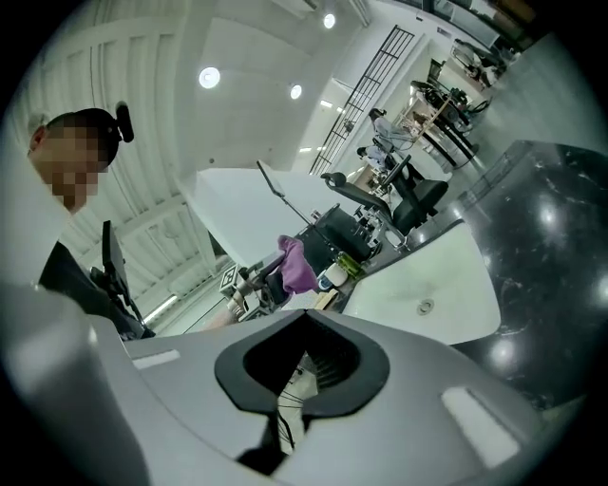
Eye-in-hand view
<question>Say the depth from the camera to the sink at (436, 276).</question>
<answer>Close to 9.2 inches.</answer>
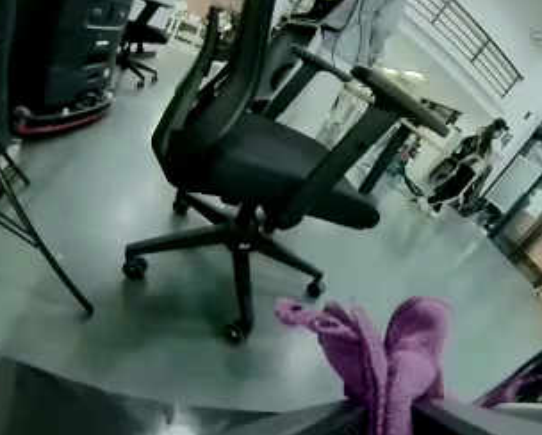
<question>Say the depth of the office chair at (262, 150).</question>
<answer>Close to 25.8 inches.</answer>
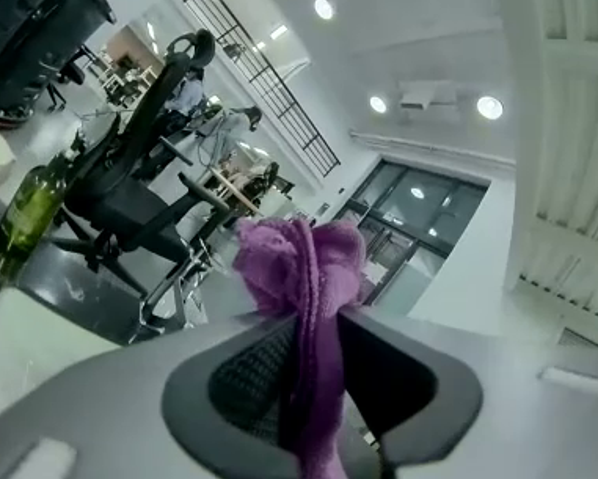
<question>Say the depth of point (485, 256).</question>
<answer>Close to 138.3 inches.</answer>
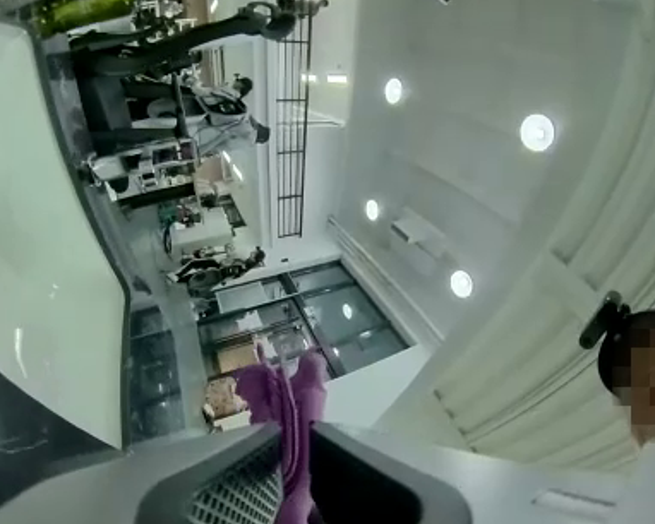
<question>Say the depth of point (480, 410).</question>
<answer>Close to 78.3 inches.</answer>
